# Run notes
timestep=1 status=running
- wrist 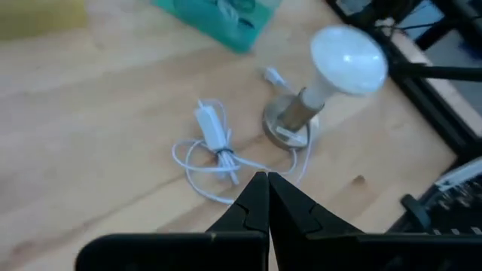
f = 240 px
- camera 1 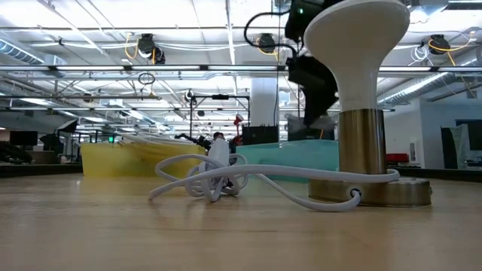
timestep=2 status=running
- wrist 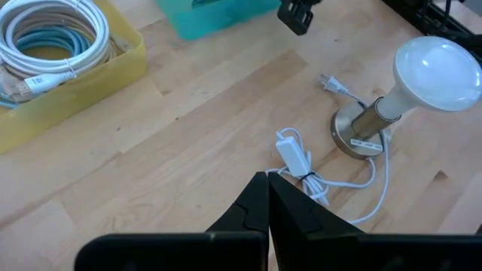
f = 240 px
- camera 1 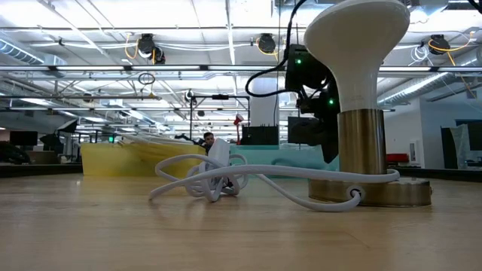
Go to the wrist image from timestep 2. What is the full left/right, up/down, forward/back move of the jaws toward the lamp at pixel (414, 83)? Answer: Right: 16.7 cm, then up: 2.3 cm, then forward: 15.9 cm.
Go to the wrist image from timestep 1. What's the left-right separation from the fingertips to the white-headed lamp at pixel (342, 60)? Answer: Right: 9.8 cm.
